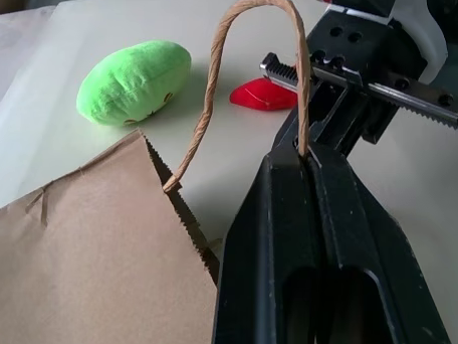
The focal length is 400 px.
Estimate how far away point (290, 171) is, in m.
0.08
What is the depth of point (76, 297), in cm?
13.2
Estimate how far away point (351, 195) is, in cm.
7.1
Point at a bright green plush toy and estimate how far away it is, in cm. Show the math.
Position in the image: (132, 83)
Edge pixels: (84, 115), (184, 48)
Span in the image = √((184 − 84)² + (115 − 48)²) = 120 px
True span ≈ 8.9 cm
Depth = focal length × true span / span in the image = 400 × 8.9 / 120 = 29.7 cm
